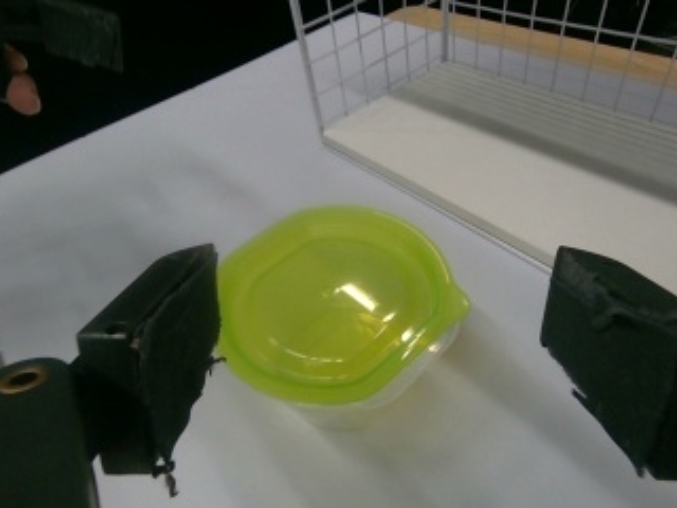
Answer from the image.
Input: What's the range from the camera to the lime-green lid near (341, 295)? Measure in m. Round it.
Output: 0.20
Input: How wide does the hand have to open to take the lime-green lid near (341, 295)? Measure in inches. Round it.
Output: 4
